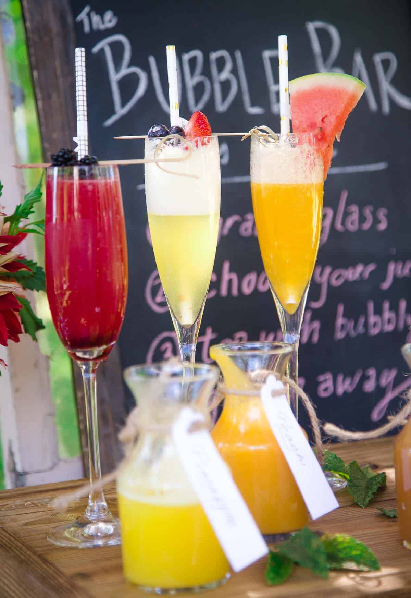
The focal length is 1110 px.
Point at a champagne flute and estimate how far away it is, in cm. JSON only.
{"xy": [87, 305], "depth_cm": 72.4}
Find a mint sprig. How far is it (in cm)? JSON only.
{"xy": [319, 556], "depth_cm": 65.6}
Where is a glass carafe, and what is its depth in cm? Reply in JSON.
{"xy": [165, 488], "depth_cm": 61.3}
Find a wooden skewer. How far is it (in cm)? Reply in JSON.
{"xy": [104, 162], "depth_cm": 72.3}
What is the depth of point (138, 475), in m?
0.623
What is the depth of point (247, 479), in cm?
69.1
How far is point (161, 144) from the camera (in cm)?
81.7
